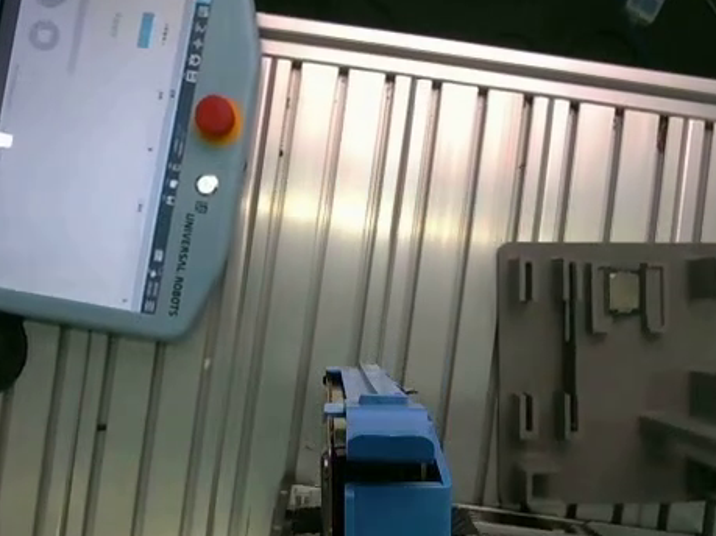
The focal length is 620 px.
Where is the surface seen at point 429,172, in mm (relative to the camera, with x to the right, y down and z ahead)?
(60, -81, 531)

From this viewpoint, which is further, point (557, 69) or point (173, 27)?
point (557, 69)

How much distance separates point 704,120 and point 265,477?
48.3 cm

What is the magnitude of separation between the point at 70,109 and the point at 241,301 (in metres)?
0.201

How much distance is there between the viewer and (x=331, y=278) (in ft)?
1.697

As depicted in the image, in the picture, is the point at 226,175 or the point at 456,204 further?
the point at 456,204

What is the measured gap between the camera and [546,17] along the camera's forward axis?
1.419 meters

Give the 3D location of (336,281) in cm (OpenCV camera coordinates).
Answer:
(-1.8, 1.1, 51.7)

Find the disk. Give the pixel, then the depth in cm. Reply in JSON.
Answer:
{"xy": [387, 518], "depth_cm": 11.2}

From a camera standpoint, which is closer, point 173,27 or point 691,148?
point 173,27

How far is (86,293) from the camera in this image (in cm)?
47.2

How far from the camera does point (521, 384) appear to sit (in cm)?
51.2

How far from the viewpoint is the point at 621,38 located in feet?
4.683

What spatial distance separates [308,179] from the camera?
1.712ft

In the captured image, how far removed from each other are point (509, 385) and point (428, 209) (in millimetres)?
161

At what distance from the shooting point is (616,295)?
20.28 inches

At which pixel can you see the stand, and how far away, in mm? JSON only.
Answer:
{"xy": [621, 370], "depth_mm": 519}

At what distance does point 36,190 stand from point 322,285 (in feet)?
0.778

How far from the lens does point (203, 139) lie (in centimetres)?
47.6

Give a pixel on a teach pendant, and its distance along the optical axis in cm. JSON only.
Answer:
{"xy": [91, 136], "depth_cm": 48.1}
